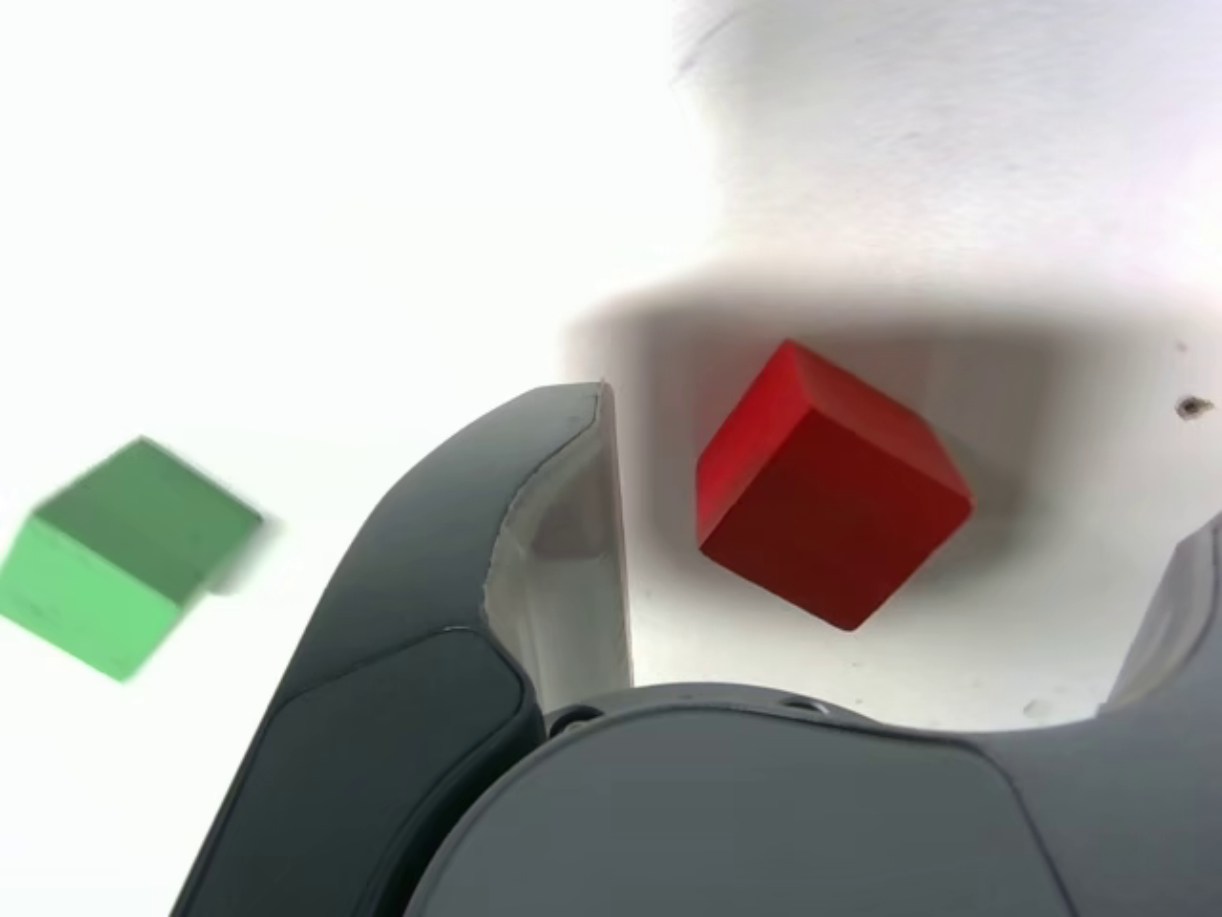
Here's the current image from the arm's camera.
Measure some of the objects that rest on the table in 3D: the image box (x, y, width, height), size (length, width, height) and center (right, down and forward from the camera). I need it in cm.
- red cube: [697, 342, 275, 288]; [4.1, 4.0, 4.1]; [4.5, 0.3, 16.4] cm

